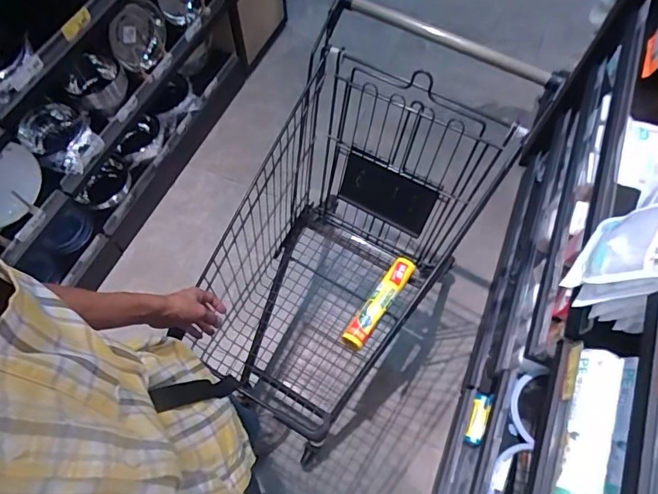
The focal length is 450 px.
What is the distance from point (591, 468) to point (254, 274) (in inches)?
28.44

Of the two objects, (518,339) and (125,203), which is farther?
(125,203)

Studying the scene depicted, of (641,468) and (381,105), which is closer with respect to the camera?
(641,468)

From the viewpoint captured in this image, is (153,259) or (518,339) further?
(153,259)

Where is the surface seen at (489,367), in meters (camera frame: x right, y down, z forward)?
(0.471, 0.354, 1.319)

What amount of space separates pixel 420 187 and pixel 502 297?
2.174ft

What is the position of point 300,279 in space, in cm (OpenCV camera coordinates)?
(-7.3, 8.3, 113.4)

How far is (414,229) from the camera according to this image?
1071 millimetres

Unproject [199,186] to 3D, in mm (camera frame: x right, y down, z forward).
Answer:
(-487, -228, 1682)

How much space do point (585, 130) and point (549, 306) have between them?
516 millimetres

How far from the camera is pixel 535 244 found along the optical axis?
126.3cm

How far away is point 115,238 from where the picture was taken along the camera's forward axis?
1547 millimetres

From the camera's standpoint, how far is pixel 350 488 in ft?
4.30

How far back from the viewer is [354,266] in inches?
46.07

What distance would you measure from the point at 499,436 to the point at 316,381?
40.9 centimetres

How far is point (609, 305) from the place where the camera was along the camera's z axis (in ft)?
2.19

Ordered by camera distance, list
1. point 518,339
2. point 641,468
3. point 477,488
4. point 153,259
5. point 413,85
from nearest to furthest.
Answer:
point 641,468 → point 413,85 → point 477,488 → point 518,339 → point 153,259

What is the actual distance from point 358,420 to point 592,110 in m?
1.10

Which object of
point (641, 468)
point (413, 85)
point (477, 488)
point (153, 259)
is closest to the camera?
point (641, 468)

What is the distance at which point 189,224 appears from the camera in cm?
164.3

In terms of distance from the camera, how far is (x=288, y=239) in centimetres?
118.0

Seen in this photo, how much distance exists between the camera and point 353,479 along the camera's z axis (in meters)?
1.32

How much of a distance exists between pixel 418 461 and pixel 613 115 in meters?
1.10
